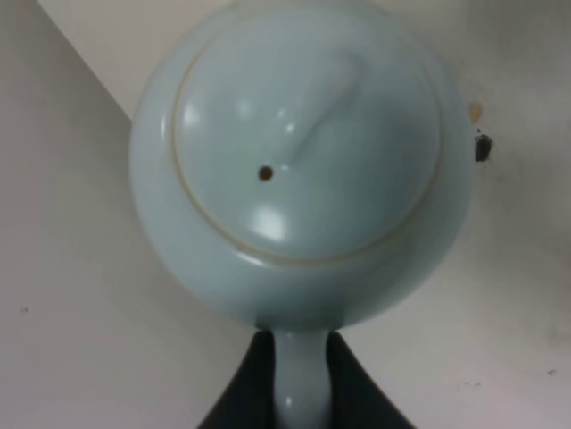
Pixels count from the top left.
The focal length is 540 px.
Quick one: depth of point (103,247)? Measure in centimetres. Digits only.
36.4
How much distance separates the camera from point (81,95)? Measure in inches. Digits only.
14.6
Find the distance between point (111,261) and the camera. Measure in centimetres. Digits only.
36.3
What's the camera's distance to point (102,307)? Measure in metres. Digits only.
0.354
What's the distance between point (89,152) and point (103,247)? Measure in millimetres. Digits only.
66
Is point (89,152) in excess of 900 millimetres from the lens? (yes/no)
no
